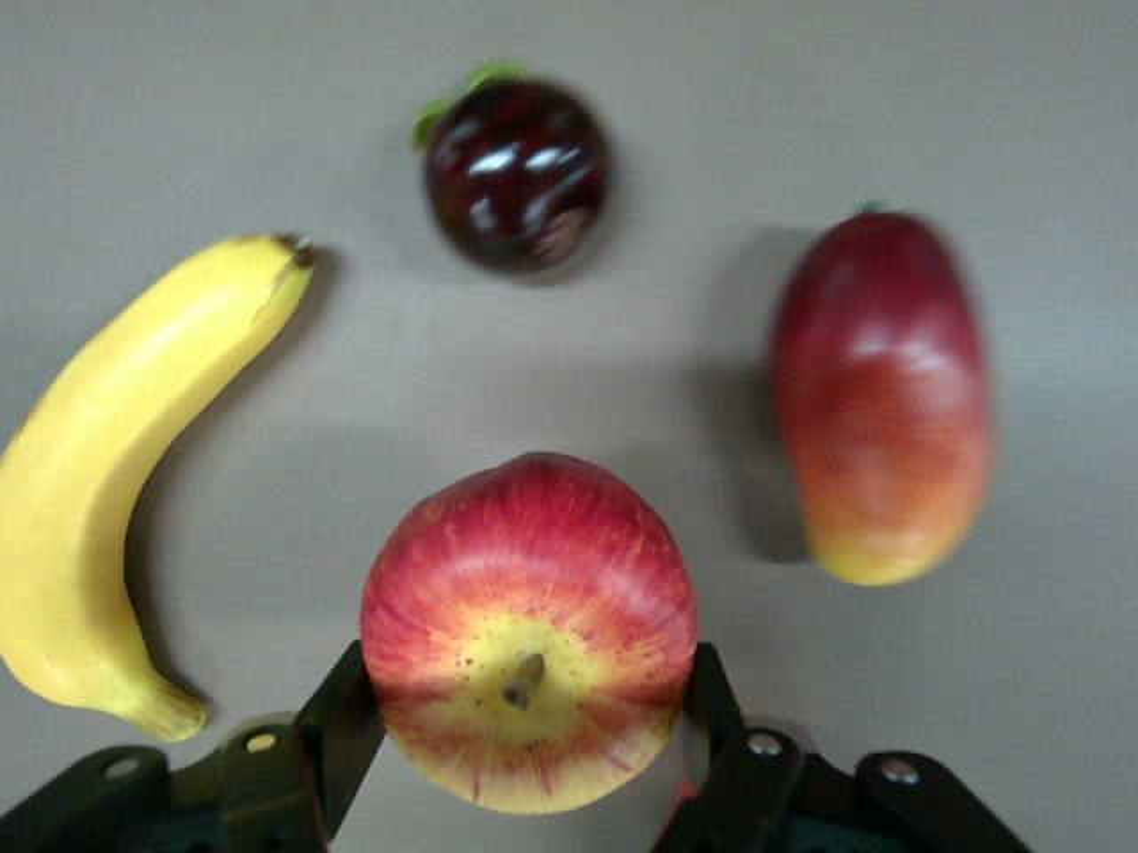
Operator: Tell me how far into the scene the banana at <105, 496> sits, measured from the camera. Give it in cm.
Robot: roughly 23 cm
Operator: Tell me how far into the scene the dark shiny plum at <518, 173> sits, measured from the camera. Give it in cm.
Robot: roughly 20 cm
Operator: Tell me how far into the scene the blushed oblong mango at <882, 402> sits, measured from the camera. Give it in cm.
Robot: roughly 20 cm
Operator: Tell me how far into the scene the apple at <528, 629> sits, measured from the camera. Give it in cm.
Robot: roughly 13 cm
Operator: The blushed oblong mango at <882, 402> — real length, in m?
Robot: roughly 0.12 m
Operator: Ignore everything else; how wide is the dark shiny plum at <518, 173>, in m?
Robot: roughly 0.06 m
